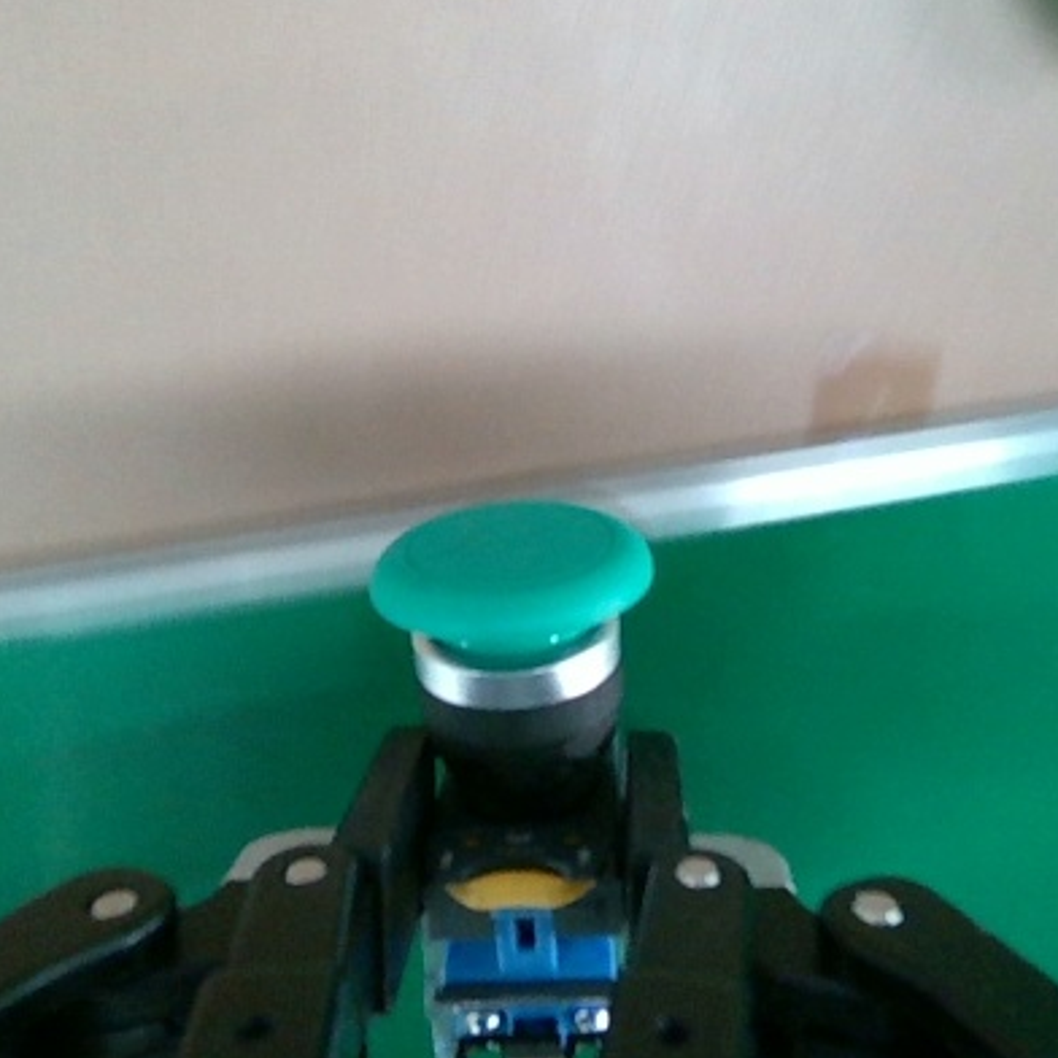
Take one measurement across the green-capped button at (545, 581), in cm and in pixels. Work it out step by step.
True size ≈ 3.7 cm
Edges: (371, 581), (649, 581)
Size in pixels = 649 - 371 = 278 px
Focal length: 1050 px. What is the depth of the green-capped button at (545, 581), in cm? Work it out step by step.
Depth = focal length * true size / size in pixels = 1050 * 3.7 / 278 = 14.0 cm
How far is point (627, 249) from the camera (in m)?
0.245
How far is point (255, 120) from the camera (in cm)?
23.6
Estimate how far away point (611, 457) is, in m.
0.253
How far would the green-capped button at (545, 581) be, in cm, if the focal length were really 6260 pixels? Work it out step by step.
Depth = focal length * true size / size in pixels = 6260 * 3.7 / 278 = 83.3 cm
